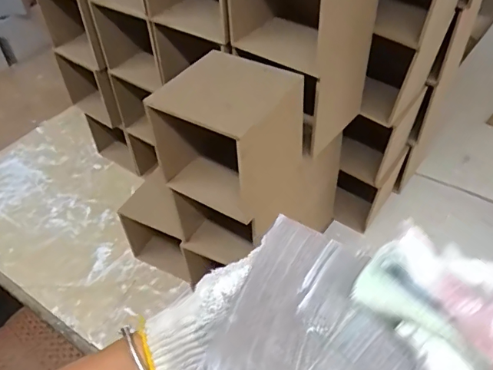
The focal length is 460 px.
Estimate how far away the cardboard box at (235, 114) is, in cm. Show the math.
Edges: (236, 56), (236, 220)
Actual size ≈ 17.1 cm
Apparent size = 220 - 56 = 164 px
Depth = focal length · actual size / apparent size = 460 · 17.1 / 164 = 48.0 cm
